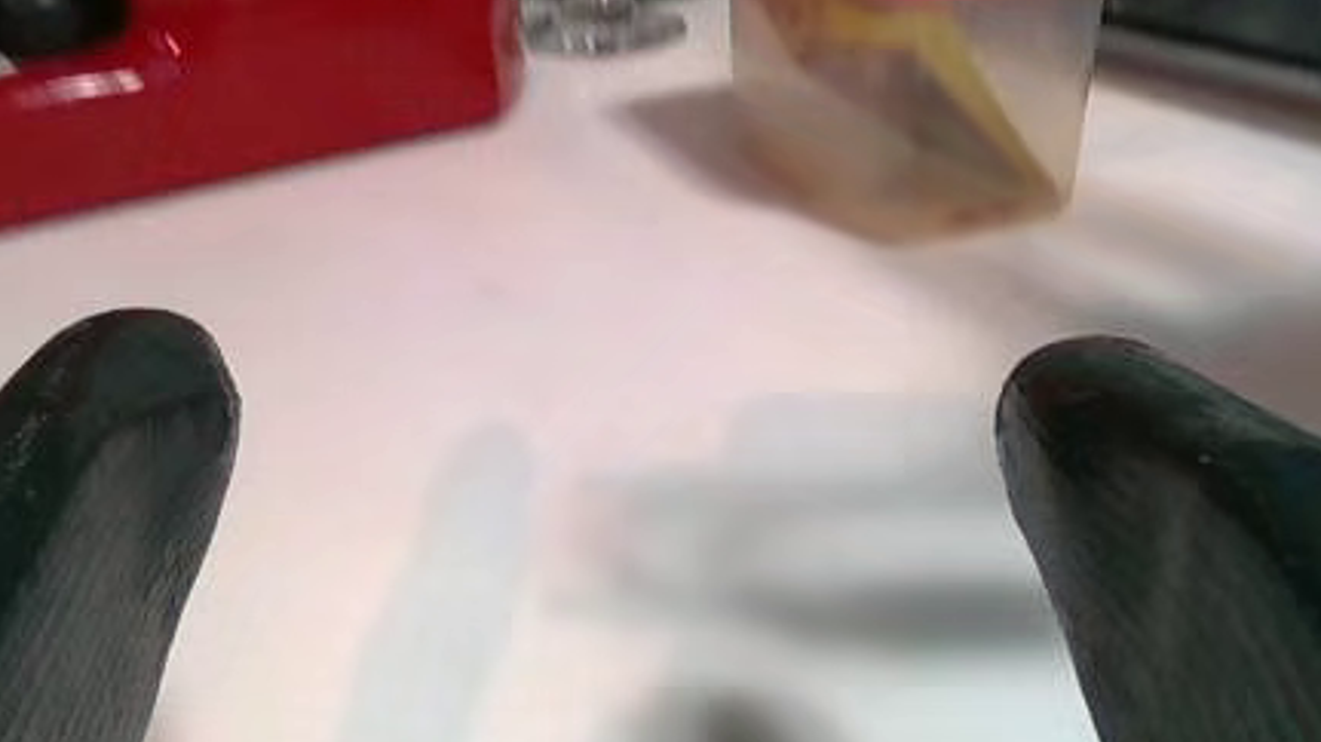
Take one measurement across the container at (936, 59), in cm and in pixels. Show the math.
Physical size ~ 8.7 cm
Opposite edges: (734, 59), (1092, 59)
Size in the image = 1092 - 734 = 358 px
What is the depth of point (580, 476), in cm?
20.8
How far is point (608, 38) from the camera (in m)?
0.444
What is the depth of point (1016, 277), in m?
0.263
